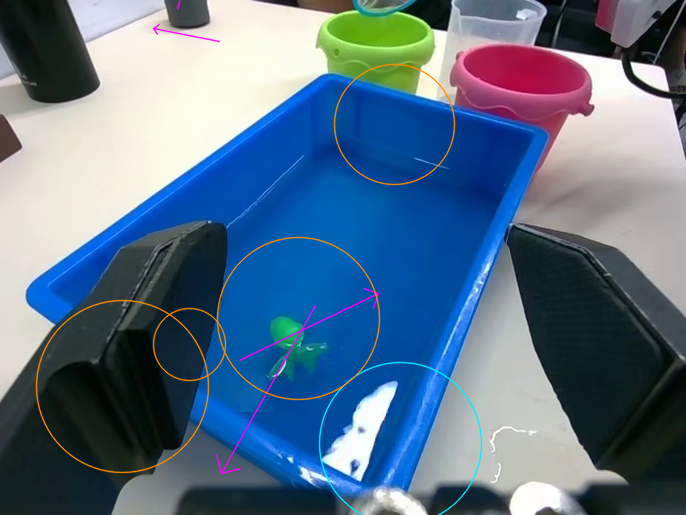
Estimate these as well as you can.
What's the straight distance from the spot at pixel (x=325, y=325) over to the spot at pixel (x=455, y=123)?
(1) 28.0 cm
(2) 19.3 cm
(2) 19.3 cm
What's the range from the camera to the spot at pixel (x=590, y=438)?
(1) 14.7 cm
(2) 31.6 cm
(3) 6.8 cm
(3) 6.8 cm
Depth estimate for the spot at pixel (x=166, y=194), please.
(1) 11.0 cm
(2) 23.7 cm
(2) 23.7 cm
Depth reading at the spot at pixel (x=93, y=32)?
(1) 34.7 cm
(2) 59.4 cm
(2) 59.4 cm
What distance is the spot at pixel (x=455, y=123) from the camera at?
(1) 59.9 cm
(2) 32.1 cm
(2) 32.1 cm
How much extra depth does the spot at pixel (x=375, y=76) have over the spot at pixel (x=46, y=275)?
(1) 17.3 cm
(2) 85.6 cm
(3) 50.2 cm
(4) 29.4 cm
(1) 17.3 cm
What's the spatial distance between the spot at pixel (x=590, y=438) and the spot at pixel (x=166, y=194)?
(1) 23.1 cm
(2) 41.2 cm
(1) 23.1 cm
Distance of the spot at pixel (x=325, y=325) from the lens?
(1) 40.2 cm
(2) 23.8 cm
(2) 23.8 cm
